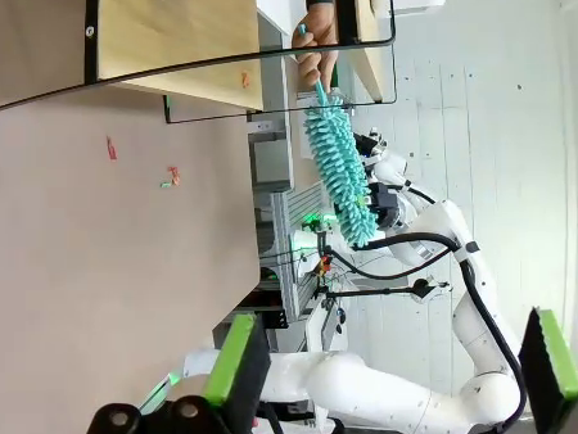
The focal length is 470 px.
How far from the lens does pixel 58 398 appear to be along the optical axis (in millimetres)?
436

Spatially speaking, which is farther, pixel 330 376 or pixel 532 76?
pixel 532 76

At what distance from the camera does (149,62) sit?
1.197 ft

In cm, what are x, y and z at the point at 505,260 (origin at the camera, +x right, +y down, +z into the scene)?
(179.0, 37.5, 357.9)

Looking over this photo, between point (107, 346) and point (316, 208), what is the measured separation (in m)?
2.246

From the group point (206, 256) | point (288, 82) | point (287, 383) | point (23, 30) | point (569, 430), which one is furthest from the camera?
point (288, 82)

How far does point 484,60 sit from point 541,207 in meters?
1.288

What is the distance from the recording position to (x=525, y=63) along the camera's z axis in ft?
10.674

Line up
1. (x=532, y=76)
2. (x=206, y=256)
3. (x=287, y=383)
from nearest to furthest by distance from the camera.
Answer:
(x=206, y=256) → (x=287, y=383) → (x=532, y=76)

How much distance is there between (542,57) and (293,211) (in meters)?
2.539

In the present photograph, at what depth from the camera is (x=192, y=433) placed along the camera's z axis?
3.61 inches

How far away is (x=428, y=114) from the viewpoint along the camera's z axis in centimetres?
355.7

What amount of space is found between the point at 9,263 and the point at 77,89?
0.659 feet

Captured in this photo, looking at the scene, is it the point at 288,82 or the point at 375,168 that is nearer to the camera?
the point at 288,82

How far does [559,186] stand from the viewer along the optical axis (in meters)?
3.343

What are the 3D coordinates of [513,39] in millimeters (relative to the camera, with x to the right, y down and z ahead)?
(1778, -1425, 3240)

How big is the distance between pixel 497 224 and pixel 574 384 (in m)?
3.823

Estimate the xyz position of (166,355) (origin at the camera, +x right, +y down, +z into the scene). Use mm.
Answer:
(-189, 210, 676)

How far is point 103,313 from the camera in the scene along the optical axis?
1.768 ft

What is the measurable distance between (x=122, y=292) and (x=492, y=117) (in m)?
3.493

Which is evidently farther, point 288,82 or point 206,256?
point 288,82

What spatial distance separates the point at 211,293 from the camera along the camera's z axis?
0.861 metres

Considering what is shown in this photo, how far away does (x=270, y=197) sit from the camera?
2.158 m
